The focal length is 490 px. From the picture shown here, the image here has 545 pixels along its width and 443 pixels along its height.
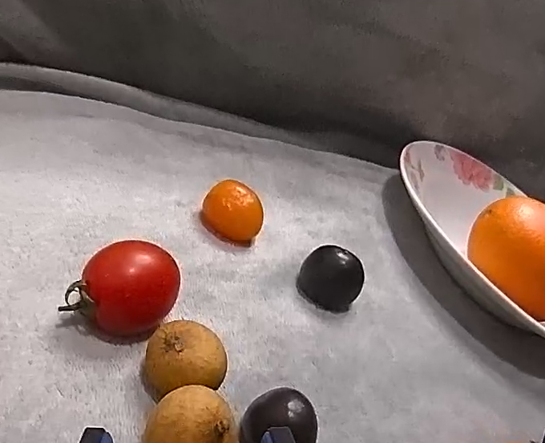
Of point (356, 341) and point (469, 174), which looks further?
point (469, 174)

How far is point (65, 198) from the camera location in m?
0.198

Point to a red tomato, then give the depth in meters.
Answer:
(130,287), 0.149 meters

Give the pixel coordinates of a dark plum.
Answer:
(276,416)

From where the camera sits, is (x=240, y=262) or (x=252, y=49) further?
(x=252, y=49)

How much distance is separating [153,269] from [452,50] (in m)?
0.252

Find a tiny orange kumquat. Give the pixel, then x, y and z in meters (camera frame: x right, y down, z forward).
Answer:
(234, 211), at (-0.016, -0.004, 0.214)

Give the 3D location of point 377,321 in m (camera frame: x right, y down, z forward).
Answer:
(0.049, 0.044, 0.218)

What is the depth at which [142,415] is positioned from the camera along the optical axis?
138mm

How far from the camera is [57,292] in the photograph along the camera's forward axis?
160mm

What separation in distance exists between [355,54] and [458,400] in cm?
20.2

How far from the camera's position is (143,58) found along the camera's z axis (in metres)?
0.277

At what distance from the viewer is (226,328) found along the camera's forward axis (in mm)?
179

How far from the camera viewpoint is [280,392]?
0.480 ft

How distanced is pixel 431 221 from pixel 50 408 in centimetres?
20.0

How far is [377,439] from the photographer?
166mm

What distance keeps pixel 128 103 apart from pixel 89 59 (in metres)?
0.036

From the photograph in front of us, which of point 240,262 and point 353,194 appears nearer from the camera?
point 240,262

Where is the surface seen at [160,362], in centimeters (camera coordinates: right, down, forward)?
(-3.3, 4.1, 13.9)

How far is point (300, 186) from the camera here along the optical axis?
0.920 feet
